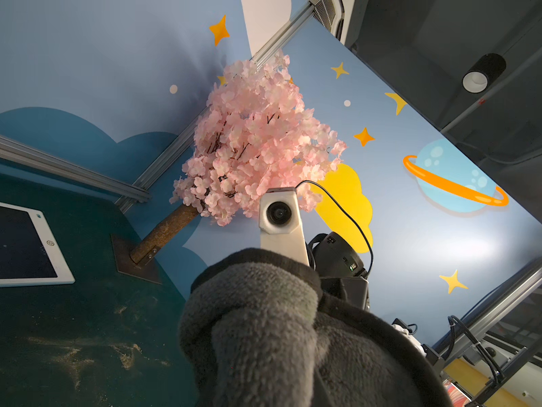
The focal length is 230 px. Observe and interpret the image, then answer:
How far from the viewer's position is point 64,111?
47.8 centimetres

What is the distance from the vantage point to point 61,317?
0.34 m

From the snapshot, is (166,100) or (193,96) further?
(193,96)

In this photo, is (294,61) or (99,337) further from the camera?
(294,61)

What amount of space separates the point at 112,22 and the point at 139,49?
6.7 cm

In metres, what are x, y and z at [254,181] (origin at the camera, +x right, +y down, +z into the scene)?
(-0.043, -0.046, 0.555)

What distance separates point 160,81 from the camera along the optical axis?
1.941 ft

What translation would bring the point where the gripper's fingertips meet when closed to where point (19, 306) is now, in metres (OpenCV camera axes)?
(-0.369, 0.083, 0.218)

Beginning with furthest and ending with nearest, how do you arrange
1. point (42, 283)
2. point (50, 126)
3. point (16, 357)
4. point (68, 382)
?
point (50, 126)
point (42, 283)
point (68, 382)
point (16, 357)

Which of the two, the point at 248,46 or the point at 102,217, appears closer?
the point at 102,217

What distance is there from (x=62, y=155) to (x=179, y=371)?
54.7 centimetres

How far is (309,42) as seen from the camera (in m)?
0.80

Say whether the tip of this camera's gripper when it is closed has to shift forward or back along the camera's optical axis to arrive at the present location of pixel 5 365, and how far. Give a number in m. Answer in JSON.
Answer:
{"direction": "forward", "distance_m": 0.162}

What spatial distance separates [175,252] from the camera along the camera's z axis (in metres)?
0.73

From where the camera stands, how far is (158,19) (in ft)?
1.62

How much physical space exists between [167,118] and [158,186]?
216 millimetres

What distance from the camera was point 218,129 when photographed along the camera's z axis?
1.941ft

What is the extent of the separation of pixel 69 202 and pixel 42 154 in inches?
5.18

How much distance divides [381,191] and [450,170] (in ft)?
0.66

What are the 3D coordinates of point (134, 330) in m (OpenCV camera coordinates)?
(-0.286, 0.248, 0.447)

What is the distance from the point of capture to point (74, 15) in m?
0.40

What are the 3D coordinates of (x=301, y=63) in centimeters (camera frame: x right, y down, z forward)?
(9.9, -43.1, 79.6)

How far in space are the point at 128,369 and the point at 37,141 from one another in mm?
482

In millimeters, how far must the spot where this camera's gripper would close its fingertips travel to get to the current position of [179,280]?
703

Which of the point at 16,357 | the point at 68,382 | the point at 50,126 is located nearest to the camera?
the point at 16,357

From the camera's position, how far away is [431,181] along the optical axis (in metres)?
0.71

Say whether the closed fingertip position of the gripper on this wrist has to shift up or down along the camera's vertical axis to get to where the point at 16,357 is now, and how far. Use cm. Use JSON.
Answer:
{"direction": "down", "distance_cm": 12.8}
